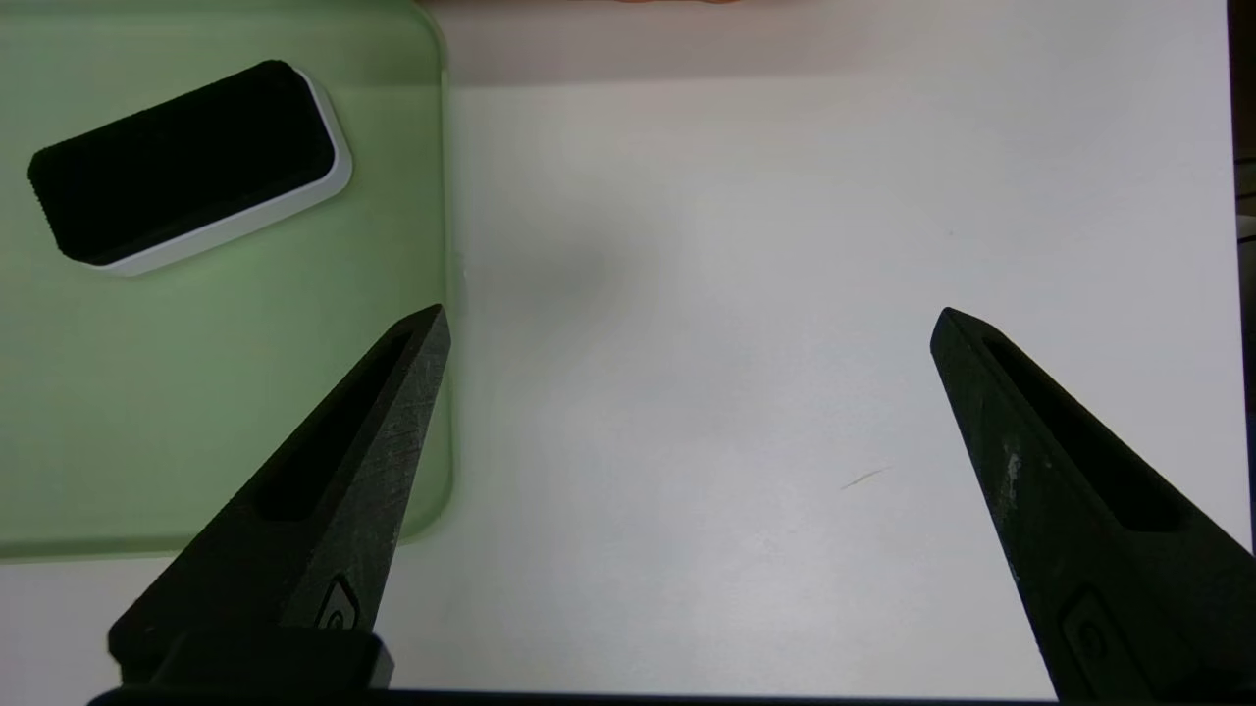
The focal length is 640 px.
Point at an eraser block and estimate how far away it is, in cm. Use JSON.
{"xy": [186, 161], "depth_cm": 28.2}
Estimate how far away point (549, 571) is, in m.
0.312
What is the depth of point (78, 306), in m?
0.308
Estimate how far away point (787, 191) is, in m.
0.323
